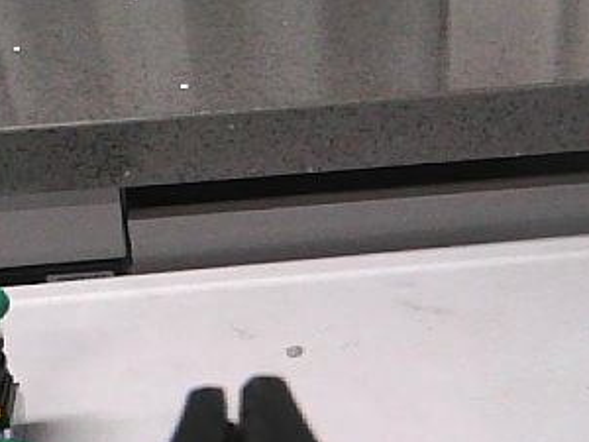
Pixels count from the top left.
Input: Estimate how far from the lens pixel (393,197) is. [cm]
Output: 56.3 centimeters
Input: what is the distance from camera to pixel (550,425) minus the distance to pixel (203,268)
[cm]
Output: -14.0 centimeters
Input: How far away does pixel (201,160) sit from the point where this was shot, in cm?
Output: 52.2 centimeters
